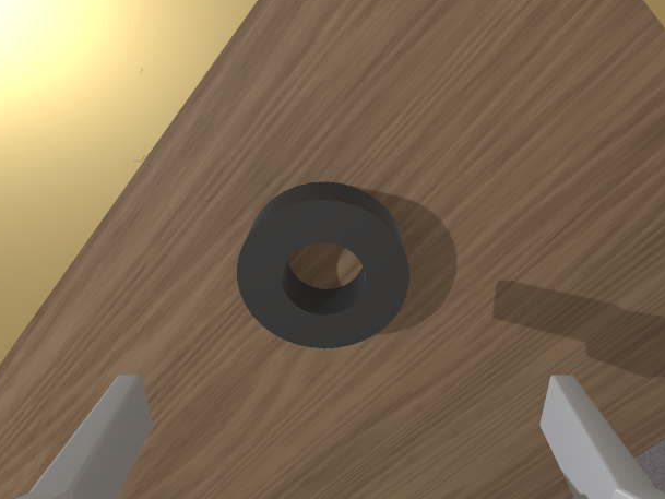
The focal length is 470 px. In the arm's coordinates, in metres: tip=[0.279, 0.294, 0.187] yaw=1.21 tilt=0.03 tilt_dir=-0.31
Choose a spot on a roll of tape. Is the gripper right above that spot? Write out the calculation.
Roll of tape: pixel (306, 303)
Spot straight below the gripper: (349, 229)
Error right in the image ≈ -0.017 m
Error up in the image ≈ -0.027 m
Image right, in the arm's axes = (cos(yaw), sin(yaw)) = (cos(1.21), sin(1.21)) = (0.353, 0.936)
Image up, in the arm's axes = (-sin(yaw), cos(yaw)) = (-0.936, 0.353)
Move = error right × image right + error up × image up = -0.017 × (0.353, 0.936) + (-0.027) × (-0.936, 0.353) = (0.019, -0.025) m
Target = tip + move = (0.279, 0.294) + (0.019, -0.025) = (0.298, 0.269) m
Distance to move = √(0.019² + (-0.025)²) = 0.031 m
Lined up (within 0.02 m)? 0.031 ≥ 0.02, so no
